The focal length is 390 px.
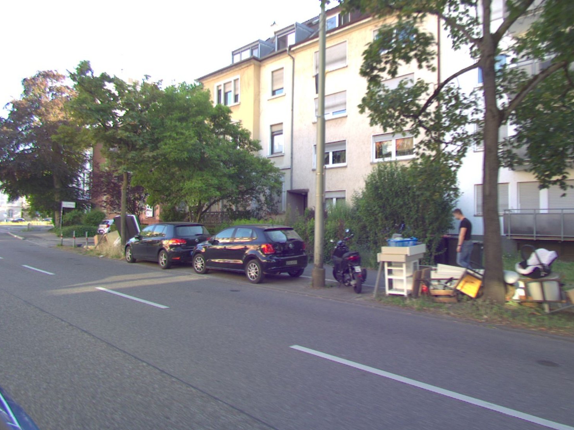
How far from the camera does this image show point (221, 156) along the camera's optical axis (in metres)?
17.6

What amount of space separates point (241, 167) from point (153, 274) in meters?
8.08

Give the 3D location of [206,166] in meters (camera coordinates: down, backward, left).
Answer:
(-2.15, -17.73, 3.59)

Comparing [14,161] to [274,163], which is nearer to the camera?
[274,163]

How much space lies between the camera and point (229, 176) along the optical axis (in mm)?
18671

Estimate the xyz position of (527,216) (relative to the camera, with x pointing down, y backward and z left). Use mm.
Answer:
(57, -14050, -9038)

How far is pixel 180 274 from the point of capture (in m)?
12.0

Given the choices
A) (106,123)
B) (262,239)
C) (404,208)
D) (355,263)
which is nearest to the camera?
(355,263)

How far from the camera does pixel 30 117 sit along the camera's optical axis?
1621 inches

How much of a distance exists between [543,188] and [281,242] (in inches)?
240

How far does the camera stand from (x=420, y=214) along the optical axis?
11.1m

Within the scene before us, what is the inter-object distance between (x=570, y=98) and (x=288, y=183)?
60.7ft

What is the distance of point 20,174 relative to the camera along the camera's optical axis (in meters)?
41.2

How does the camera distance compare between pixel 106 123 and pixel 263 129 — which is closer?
pixel 106 123

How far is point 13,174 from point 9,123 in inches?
214

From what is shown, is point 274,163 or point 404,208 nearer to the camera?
point 404,208

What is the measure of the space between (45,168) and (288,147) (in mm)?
29845

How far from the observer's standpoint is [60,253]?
1942 cm

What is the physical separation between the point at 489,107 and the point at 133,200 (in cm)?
2271

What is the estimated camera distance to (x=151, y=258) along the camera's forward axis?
1329 centimetres

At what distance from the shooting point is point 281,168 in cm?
2472

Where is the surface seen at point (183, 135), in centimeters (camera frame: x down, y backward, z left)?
(-324, -1644, 431)

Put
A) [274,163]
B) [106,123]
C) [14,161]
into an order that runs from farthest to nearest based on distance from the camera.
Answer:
[14,161]
[274,163]
[106,123]
